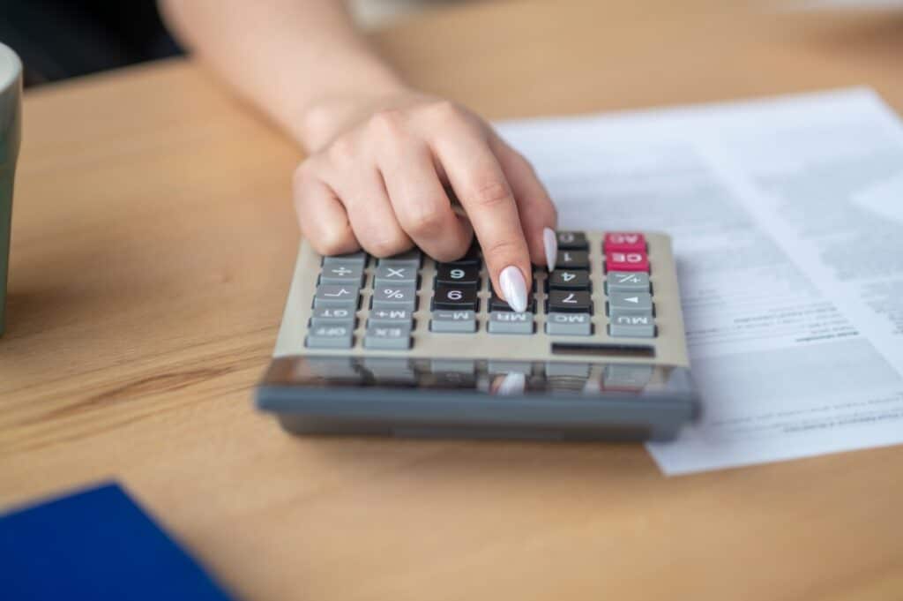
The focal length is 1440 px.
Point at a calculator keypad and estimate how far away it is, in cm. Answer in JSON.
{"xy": [473, 296], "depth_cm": 52.1}
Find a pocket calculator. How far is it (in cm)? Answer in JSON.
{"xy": [484, 347], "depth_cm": 50.1}
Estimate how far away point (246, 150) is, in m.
0.663
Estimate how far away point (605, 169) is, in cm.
64.4
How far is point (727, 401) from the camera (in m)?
0.507
